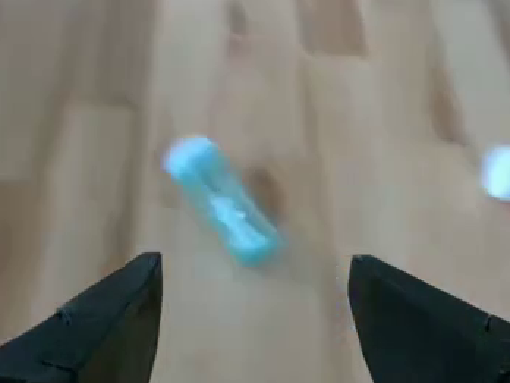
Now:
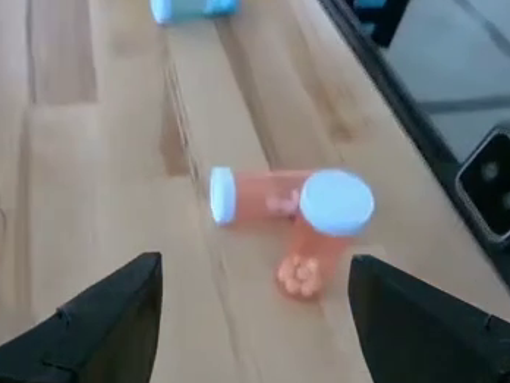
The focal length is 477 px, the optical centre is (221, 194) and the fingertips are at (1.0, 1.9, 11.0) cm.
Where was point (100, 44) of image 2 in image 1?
out of view
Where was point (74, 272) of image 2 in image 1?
[367, 225]
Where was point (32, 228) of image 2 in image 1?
[325, 176]
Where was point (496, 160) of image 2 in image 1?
out of view
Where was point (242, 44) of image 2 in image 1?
[508, 3]
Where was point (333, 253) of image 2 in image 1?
out of view
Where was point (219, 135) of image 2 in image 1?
[488, 105]
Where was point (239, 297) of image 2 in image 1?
out of view
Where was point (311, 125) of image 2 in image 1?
out of view
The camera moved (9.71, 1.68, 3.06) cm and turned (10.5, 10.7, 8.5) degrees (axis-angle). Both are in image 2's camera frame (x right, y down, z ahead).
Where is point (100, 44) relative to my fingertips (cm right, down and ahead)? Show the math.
In image 1: out of view, so can't triangulate
Depth by eye ≈ 31.9 cm
Right of the camera = (x - centre x) · depth / focal length = (100 - 221) · 31.9 / 477 = -8.1 cm
Down from the camera = (y - centre y) · depth / focal length = (44 - 194) · 31.9 / 477 = -10.0 cm
Offset = (right, down, depth) - fingertips = (-8.1, -10.0, 31.9) - (1.0, 1.9, 11.0) = (-9.1, -11.9, 20.9) cm
If I closed now, would that point be between the fingertips? no
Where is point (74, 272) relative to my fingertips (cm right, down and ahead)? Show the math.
In image 1: (367, 225)
Lens distortion: small
Corrected for the turn = (367, 225) rotated by (-10.5, -10.7, -8.5) degrees = (286, 296)
Disparity in x = 286 - 74 = 212 px
Pixels from centre = 286 - 221 = 65 px
Depth = (focal length · move right - pixels from centre · move ahead) / disparity = (477 · 9.71 - 65 · 3.06) / 212 = (4631.67 - 198.9) / 212 = 4432.77 / 212 = 20.9 cm
Right of the camera = (x - centre x) · depth / focal length = (74 - 221) · 20.9 / 477 = -6.4 cm
Down from the camera = (y - centre y) · depth / focal length = (272 - 194) · 20.9 / 477 = 3.4 cm
Offset = (right, down, depth) - fingertips = (-6.4, 3.4, 20.9) - (1.0, 1.9, 11.0) = (-7.4, 1.5, 9.9) cm
If I closed now, would that point be between the fingertips? no
